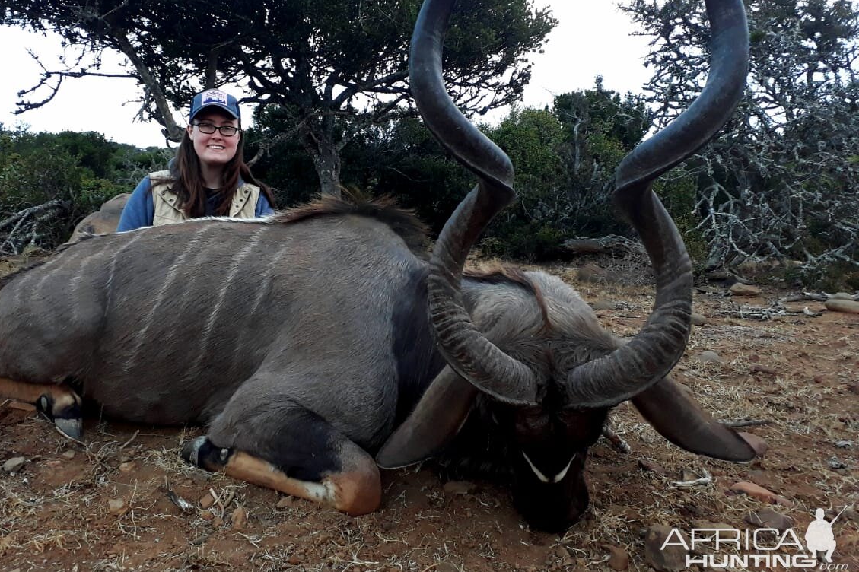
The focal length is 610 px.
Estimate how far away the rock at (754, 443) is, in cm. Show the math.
Endpoints: (741, 431), (761, 456)
Actual size ≈ 16.2 cm
Size in pixels = sqrt((761 - 741)^2 + (456 - 431)^2) = 32 px
Depth = focal length * actual size / size in pixels = 610 * 16.2 / 32 = 308.8 cm
